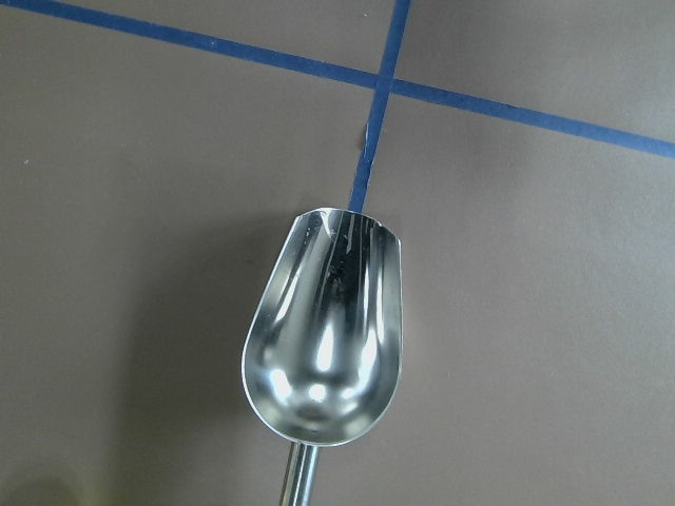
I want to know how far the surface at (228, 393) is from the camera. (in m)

Roughly 0.342 m from the viewpoint.

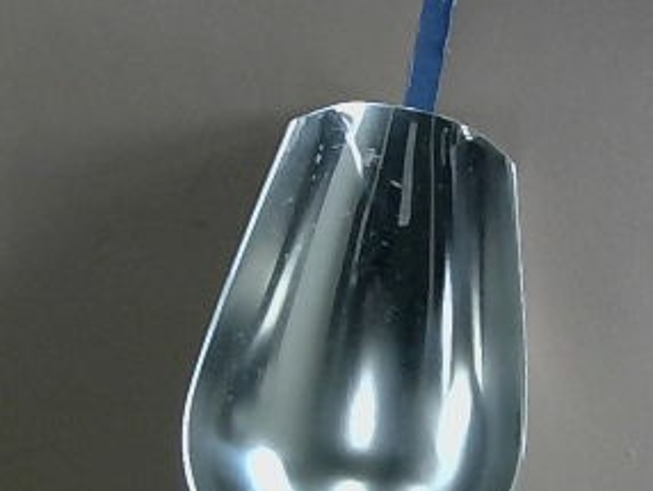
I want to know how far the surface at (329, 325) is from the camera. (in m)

Roughly 0.319 m from the viewpoint.

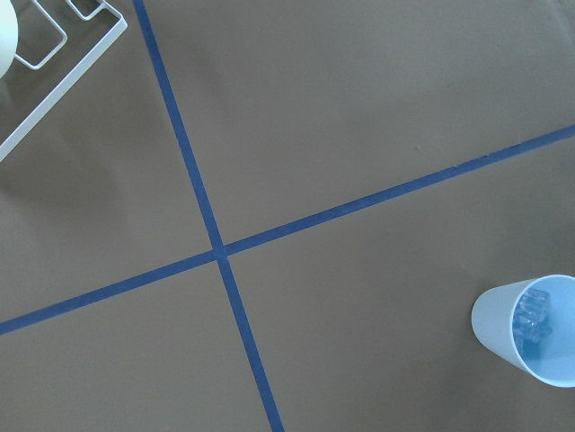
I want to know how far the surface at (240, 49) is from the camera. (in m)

Roughly 0.403 m from the viewpoint.

